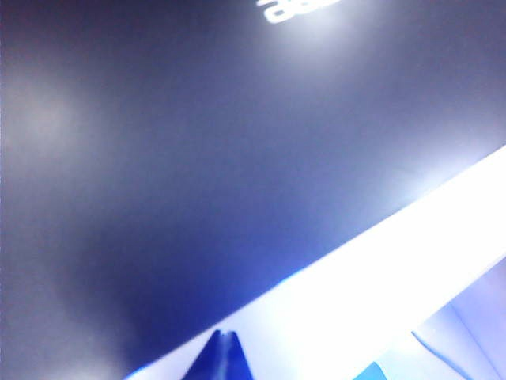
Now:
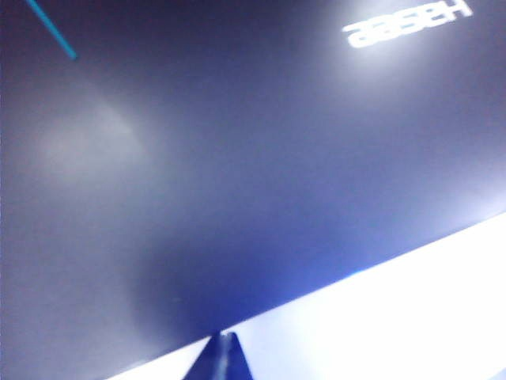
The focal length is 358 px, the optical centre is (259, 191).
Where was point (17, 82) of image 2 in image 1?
out of view
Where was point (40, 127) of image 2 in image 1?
out of view
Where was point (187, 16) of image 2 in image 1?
out of view
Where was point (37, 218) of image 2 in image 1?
out of view
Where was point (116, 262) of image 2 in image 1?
out of view
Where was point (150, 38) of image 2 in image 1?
out of view
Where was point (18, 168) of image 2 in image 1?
out of view
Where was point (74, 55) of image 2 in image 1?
out of view
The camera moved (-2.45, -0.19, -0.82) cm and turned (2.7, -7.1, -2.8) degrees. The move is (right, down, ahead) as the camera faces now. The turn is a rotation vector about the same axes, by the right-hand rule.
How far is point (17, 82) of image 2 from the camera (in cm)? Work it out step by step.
Same point in image 1: out of view, so can't triangulate
Depth by eye ≈ 13.4 cm
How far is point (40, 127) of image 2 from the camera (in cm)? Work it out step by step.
Same point in image 1: out of view, so can't triangulate
Depth by eye ≈ 12.7 cm
